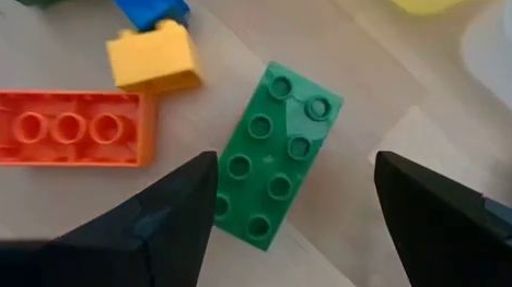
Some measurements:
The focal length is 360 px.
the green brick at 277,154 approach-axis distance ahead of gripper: 0.02 metres
